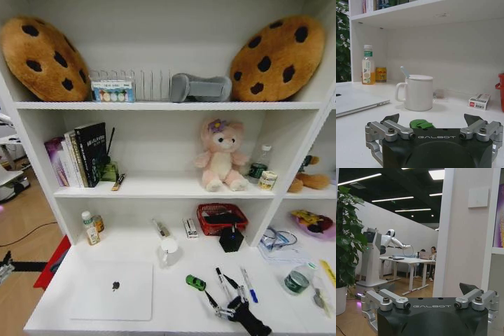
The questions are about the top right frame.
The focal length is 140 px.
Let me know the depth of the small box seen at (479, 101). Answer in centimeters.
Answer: 44.4 centimeters
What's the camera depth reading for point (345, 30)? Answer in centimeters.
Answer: 221.9 centimeters
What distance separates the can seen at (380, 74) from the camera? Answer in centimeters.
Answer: 77.8 centimeters
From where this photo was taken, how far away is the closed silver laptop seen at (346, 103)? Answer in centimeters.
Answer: 40.4 centimeters
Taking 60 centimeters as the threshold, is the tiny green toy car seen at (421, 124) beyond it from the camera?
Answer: no
